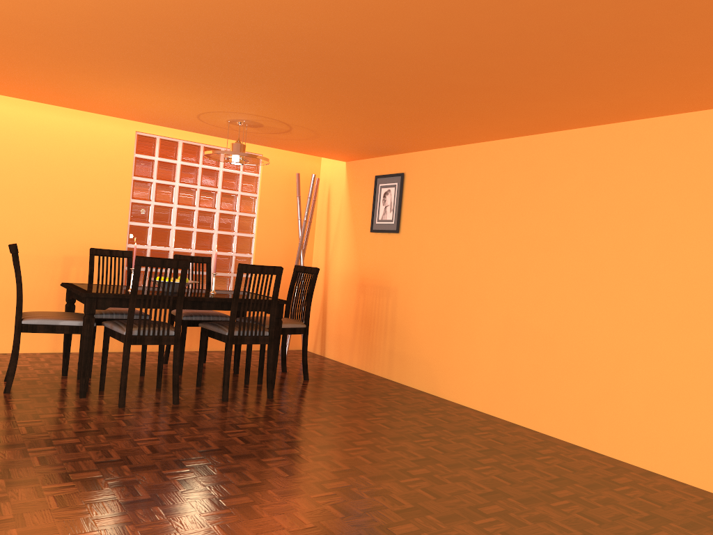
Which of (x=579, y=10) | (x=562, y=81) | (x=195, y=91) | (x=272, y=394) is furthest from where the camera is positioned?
(x=272, y=394)

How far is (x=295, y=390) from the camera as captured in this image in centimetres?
401

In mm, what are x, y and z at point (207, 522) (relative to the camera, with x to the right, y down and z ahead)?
(-481, 820, 1989)

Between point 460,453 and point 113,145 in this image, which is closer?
point 460,453

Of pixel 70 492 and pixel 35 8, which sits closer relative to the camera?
pixel 70 492

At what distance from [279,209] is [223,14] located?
3325 millimetres

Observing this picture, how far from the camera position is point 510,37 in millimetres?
2180

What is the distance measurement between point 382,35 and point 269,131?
2.14 m

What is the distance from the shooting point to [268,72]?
288 centimetres

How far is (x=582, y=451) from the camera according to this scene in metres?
3.18

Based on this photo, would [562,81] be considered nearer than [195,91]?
Yes

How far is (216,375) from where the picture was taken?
4268mm

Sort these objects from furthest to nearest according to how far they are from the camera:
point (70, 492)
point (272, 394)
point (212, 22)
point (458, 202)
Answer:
1. point (458, 202)
2. point (272, 394)
3. point (212, 22)
4. point (70, 492)

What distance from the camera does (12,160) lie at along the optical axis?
4316 mm

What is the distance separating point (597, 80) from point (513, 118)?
767 mm

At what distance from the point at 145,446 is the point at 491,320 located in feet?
7.11

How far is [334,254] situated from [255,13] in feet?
11.0

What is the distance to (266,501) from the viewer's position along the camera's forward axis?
7.19ft

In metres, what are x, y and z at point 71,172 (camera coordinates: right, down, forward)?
(-2.09, -0.70, 4.53)

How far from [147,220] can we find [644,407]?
3.73 metres

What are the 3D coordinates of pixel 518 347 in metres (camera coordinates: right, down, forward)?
(0.96, 0.47, 3.66)

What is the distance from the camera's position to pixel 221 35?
2432mm

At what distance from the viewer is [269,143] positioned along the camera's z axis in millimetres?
4796
